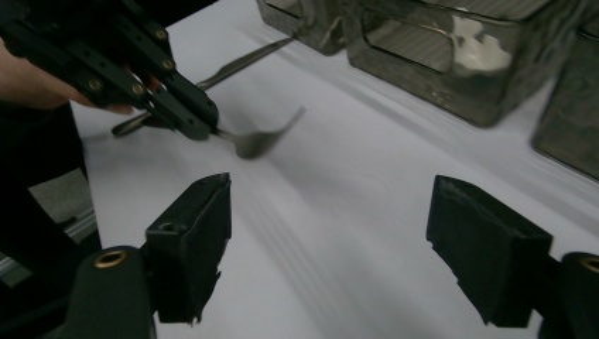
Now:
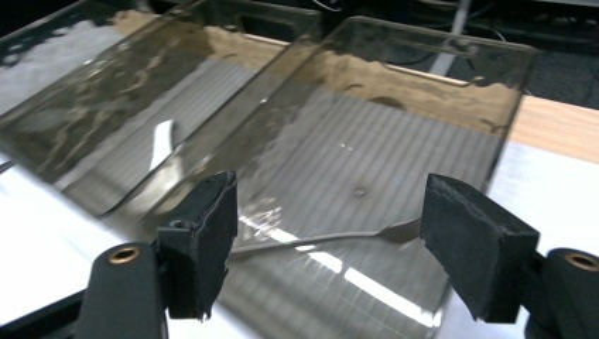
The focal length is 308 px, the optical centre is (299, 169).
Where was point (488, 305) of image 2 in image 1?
on the gripper
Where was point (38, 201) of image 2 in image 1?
[323, 67]
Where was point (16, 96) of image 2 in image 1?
out of view
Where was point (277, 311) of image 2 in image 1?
out of view
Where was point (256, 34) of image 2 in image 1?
out of view
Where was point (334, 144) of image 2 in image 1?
out of view
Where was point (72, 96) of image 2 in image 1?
out of view
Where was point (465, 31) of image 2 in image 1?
out of view
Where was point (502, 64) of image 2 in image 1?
out of view
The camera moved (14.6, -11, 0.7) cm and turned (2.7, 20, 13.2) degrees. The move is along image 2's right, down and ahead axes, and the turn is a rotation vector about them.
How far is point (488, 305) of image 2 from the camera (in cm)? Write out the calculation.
Same point in image 1: it moves with the camera, so can't triangulate
Depth ≈ 7.0 cm
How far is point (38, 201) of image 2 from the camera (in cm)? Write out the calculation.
Same point in image 1: (323, 67)
Lens distortion: small
Corrected for the turn = (323, 67) rotated by (-2.7, -20, -13.2) degrees = (191, 88)
Parallax in x = 191 - 38 = 153 px
Pixels from centre = 191 - 299 = -108 px
Depth = (focal length · move right - pixels from centre · move ahead) / parallax = (308 · 14.6 - (-108) · 0.7) / 153 = (4496.8 - (-75.6)) / 153 = 4572.4 / 153 = 29.9 cm
